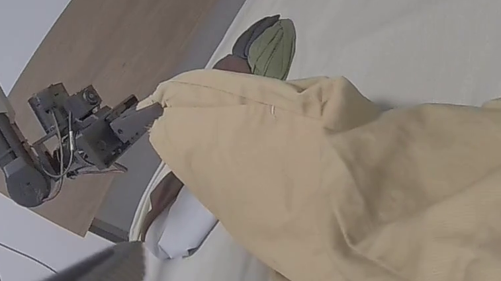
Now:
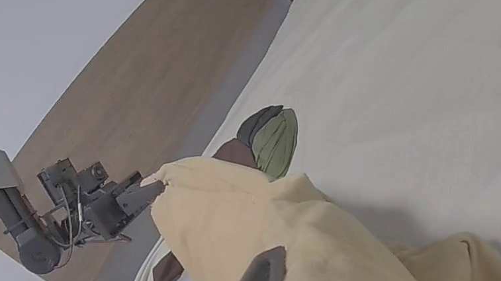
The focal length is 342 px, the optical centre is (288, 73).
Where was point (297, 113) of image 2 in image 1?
[295, 21]
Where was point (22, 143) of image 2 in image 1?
[13, 83]
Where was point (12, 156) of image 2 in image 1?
[5, 95]
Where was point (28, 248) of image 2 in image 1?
[16, 179]
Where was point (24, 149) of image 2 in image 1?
[16, 88]
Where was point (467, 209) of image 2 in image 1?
[493, 86]
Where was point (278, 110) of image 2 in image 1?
[274, 20]
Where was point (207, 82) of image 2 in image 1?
[201, 6]
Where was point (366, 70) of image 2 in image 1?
out of view
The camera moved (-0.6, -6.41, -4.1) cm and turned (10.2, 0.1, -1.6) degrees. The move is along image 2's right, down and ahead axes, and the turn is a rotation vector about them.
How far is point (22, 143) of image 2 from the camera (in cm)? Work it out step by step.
Match in image 1: (13, 83)
Lens distortion: too large to triangulate
Estimated depth ≈ 89.6 cm
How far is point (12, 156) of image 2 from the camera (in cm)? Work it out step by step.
Match in image 1: (5, 95)
Lens distortion: too large to triangulate
Estimated depth ≈ 86.7 cm
